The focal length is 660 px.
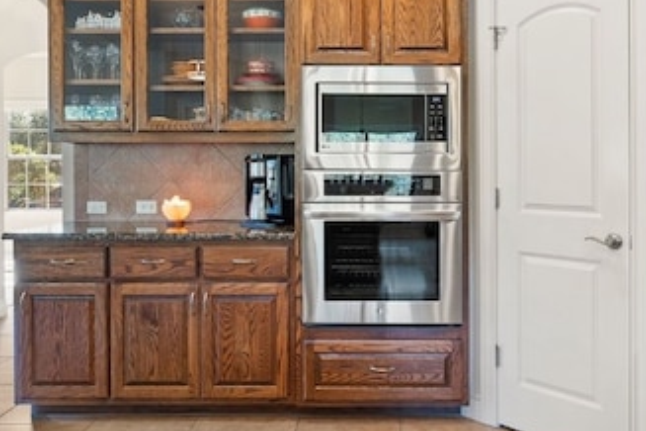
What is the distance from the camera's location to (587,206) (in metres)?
2.63

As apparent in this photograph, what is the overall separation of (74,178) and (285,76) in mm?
1372

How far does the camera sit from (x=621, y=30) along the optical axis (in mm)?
2465

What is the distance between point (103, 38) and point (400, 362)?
2293 millimetres

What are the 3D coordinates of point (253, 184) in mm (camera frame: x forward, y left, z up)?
(3571, 360, 168)

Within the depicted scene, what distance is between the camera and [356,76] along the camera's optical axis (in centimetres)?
307

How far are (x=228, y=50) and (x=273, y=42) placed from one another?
249 millimetres

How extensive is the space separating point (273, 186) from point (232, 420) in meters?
1.15

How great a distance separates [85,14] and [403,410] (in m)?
2.63

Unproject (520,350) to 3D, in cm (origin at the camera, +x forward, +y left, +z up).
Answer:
(294, -89, -60)

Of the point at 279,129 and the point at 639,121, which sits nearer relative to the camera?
the point at 639,121

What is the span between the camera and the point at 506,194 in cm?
292

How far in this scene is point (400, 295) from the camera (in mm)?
3128

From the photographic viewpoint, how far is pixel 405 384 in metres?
3.13

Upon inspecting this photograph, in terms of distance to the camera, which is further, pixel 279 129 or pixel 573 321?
pixel 279 129

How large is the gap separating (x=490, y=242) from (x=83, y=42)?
238cm

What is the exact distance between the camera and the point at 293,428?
3.15 meters

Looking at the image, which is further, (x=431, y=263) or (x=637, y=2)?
(x=431, y=263)

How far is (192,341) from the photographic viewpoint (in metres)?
3.23

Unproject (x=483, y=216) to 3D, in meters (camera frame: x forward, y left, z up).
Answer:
(3.02, -0.75, 0.00)

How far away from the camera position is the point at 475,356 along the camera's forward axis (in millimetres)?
3131
